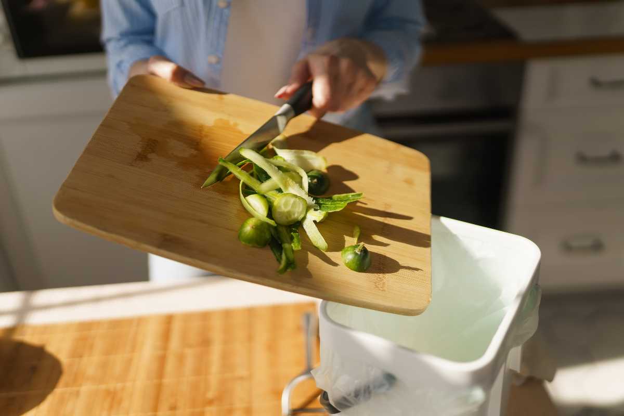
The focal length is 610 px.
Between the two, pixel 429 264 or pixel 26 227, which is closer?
pixel 429 264

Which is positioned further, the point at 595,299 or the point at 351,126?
the point at 595,299

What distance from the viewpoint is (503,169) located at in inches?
81.8

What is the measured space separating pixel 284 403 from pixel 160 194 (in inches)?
11.9

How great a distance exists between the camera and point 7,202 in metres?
2.09

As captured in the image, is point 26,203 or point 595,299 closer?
point 26,203

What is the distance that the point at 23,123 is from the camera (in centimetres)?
197

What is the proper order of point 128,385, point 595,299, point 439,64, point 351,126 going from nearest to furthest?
point 128,385 → point 351,126 → point 439,64 → point 595,299

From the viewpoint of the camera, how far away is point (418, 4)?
1296mm

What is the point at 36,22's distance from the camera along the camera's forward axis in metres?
1.83

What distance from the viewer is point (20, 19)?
180cm

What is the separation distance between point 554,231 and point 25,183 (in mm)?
1867

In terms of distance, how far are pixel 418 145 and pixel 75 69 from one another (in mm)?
1120

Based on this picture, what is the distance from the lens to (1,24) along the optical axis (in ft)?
6.15

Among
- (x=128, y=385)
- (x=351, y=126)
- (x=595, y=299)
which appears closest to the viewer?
(x=128, y=385)

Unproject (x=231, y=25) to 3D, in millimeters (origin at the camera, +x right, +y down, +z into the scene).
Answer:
(-155, -351, 1167)

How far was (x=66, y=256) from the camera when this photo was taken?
7.27 feet

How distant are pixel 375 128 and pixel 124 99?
2.07 feet

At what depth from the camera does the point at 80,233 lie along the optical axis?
2.18m

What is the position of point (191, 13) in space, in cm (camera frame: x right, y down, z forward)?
(-23, -37, 114)

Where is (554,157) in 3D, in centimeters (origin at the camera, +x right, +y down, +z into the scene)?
(80, -17, 201)

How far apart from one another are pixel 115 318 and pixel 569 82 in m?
1.53

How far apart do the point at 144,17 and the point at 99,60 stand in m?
0.79
